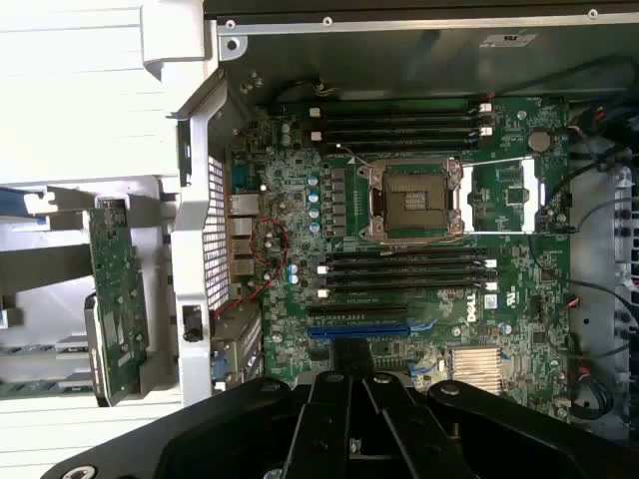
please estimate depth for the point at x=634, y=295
13.6 inches.
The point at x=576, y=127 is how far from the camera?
13.8 inches.
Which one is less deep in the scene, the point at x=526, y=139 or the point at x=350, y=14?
The point at x=350, y=14.
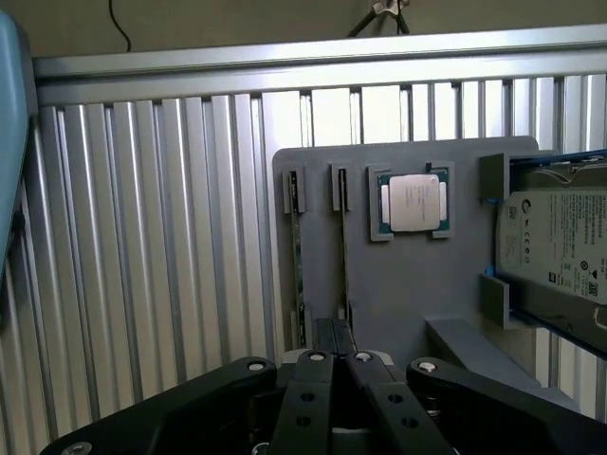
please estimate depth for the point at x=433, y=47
11.5 inches.
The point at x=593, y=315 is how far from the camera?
7.7 inches.
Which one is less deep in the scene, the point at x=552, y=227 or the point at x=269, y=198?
The point at x=552, y=227.
